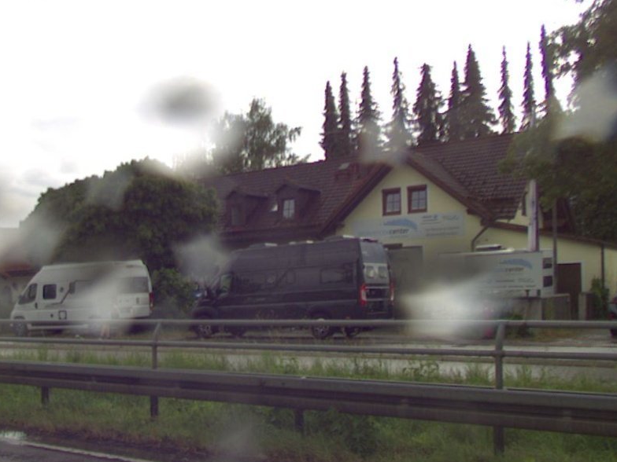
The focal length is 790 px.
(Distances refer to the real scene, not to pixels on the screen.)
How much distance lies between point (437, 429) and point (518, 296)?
15803 millimetres

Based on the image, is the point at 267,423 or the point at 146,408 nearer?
the point at 267,423

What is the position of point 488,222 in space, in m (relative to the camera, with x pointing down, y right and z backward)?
(-0.24, 6.93, -33.25)

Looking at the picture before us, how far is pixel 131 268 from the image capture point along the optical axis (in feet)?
87.5

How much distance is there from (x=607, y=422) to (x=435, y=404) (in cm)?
132

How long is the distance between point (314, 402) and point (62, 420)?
11.1ft

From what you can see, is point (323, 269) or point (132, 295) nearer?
point (323, 269)

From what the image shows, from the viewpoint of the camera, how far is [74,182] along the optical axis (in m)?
33.2

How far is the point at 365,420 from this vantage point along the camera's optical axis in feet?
23.9

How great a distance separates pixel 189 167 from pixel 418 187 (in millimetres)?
34309

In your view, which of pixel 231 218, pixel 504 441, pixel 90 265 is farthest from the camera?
pixel 231 218

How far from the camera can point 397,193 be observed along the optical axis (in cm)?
3562

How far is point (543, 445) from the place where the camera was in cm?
779

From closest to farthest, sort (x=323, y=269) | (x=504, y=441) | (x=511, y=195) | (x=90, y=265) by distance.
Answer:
(x=504, y=441), (x=323, y=269), (x=90, y=265), (x=511, y=195)

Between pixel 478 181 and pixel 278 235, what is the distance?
900 cm

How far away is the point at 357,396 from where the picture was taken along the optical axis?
7414 mm

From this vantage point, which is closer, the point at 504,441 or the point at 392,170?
the point at 504,441

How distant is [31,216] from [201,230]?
777cm

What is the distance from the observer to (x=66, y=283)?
88.2ft

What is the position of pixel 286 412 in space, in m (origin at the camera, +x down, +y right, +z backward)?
(1.89, -0.25, -8.42)

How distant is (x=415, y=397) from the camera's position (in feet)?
23.3

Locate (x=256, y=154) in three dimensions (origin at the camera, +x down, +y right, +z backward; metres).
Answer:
(-6.52, -4.66, -69.81)

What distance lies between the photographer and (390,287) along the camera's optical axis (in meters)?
23.4
